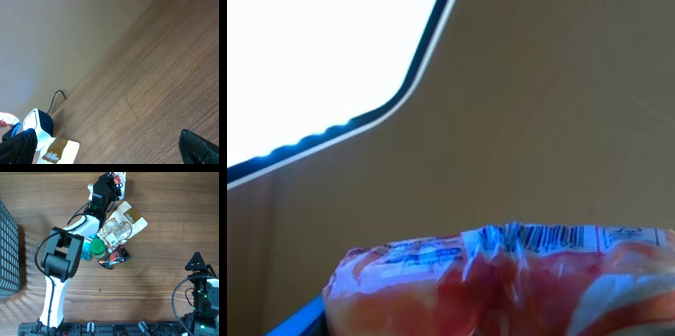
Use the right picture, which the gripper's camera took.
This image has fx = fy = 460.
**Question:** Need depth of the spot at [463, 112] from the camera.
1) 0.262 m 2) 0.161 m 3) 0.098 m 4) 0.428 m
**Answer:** 1)

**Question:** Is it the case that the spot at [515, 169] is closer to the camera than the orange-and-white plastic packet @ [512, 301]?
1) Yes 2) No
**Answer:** 2)

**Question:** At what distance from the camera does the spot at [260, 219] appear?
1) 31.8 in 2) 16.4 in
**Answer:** 2)

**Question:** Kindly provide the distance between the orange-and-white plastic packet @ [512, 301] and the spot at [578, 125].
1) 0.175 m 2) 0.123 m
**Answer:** 1)

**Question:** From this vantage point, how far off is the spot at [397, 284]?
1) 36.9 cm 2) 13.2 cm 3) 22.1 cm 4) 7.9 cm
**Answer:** 4)

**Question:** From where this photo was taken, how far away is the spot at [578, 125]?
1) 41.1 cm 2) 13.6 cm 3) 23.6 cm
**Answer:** 3)

